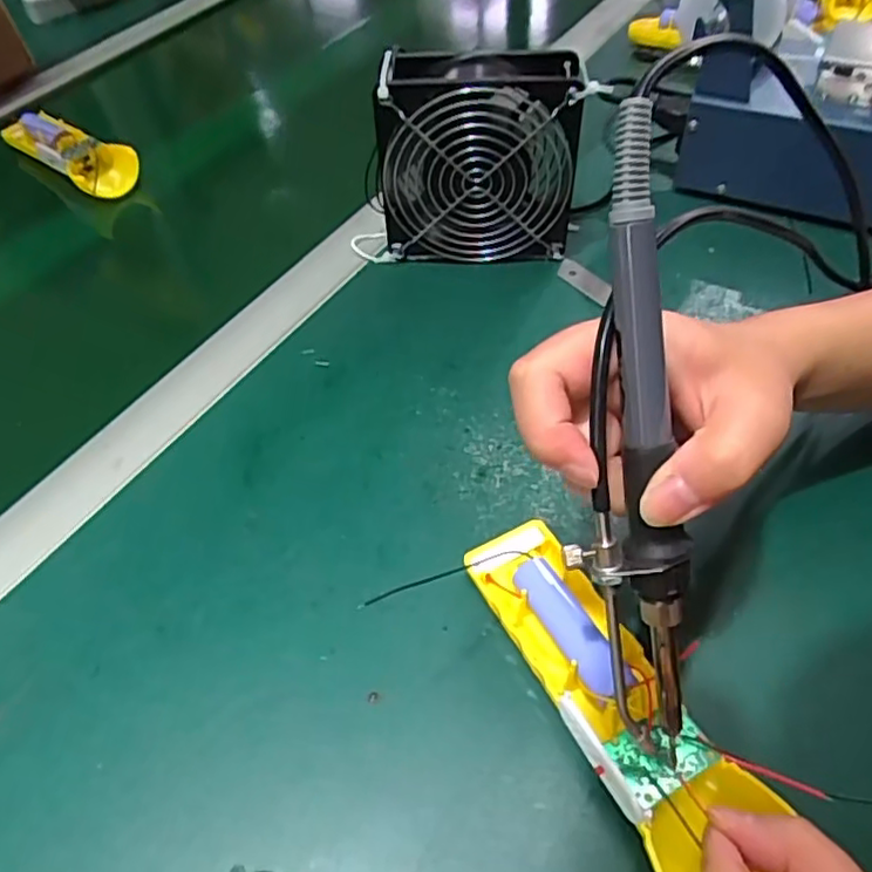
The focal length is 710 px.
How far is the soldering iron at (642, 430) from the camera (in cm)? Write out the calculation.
Edges: (630, 97), (630, 733)
Physical span across the line of sight ≈ 20.2 cm
Span in the image = 733 - 97 = 636 px
Depth = focal length · physical span / span in the image = 710 · 20.2 / 636 = 22.6 cm
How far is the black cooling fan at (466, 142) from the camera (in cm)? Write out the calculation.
Edges: (477, 52), (477, 263)
Physical span across the line of sight ≈ 13.5 cm
Span in the image = 263 - 52 = 211 px
Depth = focal length · physical span / span in the image = 710 · 13.5 / 211 = 45.4 cm
